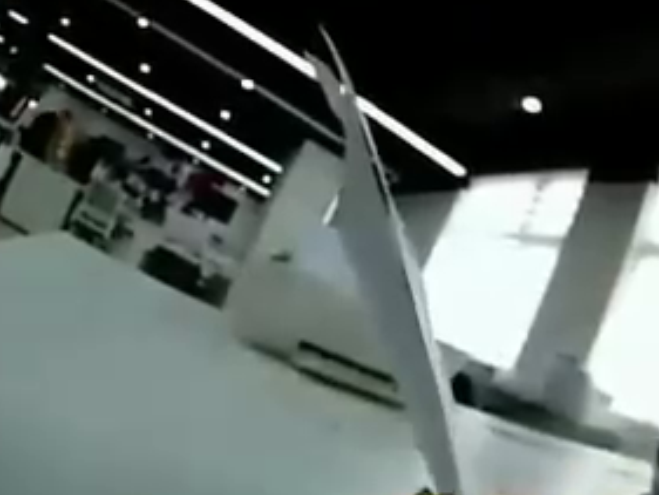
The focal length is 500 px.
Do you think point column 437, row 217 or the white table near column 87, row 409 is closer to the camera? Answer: the white table near column 87, row 409
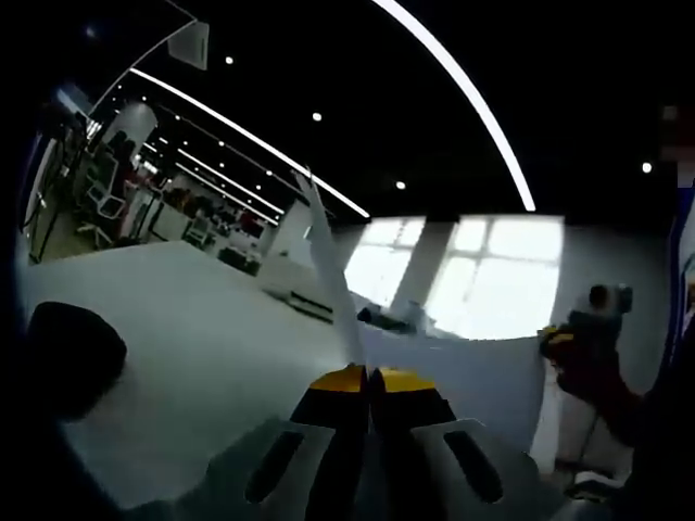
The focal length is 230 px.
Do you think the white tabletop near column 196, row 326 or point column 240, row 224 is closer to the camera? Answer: the white tabletop near column 196, row 326
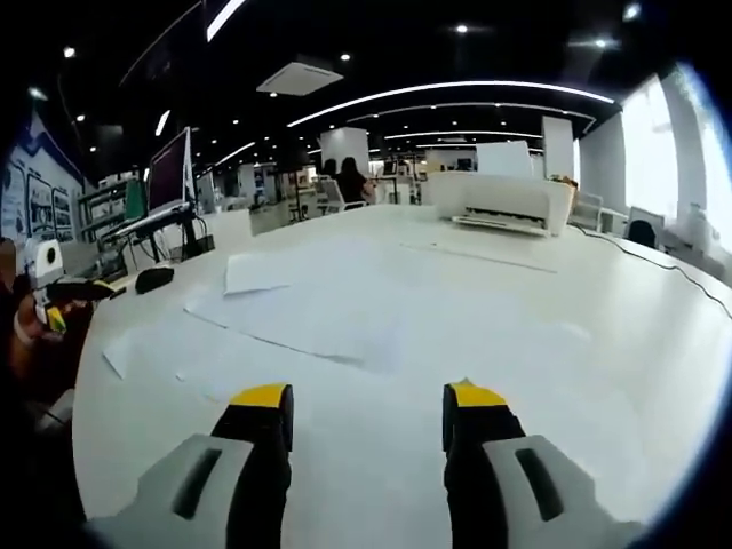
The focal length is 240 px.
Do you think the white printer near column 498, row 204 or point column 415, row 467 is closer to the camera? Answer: point column 415, row 467
